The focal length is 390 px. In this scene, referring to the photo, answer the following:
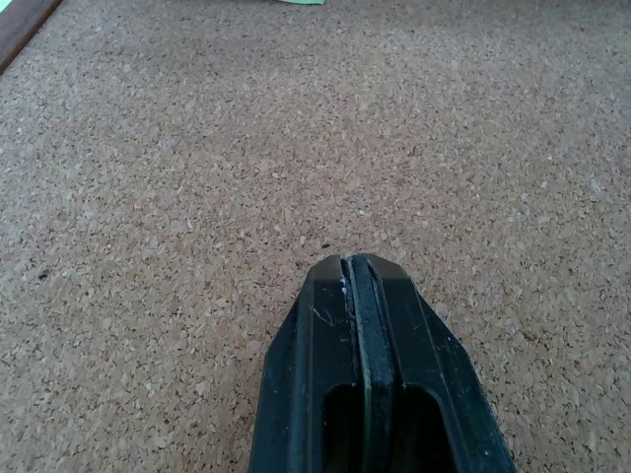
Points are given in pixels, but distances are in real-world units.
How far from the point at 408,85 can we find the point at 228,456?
0.135 meters

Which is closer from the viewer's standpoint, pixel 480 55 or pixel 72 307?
pixel 72 307

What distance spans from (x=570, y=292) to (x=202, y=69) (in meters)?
0.147

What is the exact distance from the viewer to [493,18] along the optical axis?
167mm

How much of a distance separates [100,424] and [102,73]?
128 millimetres

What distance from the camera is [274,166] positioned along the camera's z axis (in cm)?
12.8

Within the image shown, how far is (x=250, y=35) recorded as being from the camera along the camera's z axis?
160mm

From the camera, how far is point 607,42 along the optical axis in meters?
0.159

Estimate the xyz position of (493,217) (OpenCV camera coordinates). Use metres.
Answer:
(0.055, -0.006, 0.119)

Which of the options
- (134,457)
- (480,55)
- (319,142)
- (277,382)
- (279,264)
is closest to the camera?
(277,382)

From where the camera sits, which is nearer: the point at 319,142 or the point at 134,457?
the point at 134,457

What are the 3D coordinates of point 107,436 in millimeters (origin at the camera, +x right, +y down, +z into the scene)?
(-49, 47, 90)

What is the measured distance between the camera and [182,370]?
0.318 ft

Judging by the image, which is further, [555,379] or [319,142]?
[319,142]

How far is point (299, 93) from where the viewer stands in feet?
0.474

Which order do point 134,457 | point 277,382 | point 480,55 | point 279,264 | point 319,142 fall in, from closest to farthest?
point 277,382
point 134,457
point 279,264
point 319,142
point 480,55

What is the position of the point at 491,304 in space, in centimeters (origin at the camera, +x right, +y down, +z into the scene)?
(4.8, 1.8, 10.5)

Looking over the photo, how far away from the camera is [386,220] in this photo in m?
0.118

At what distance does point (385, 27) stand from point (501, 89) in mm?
56

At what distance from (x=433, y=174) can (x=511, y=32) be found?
0.088m

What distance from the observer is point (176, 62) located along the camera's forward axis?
15.2 centimetres

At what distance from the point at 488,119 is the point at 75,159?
0.144 metres

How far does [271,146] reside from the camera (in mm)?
132
